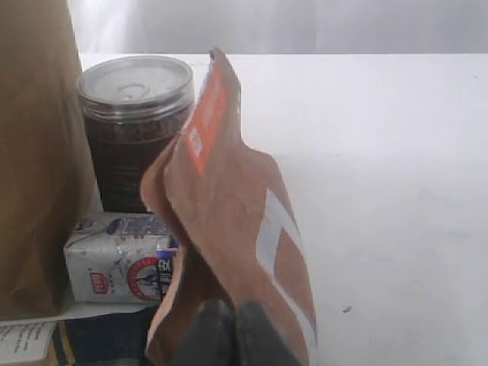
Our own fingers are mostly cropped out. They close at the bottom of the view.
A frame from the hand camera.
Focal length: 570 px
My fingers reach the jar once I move 5.0cm to the left, 0.8cm up and 24.5cm forward.
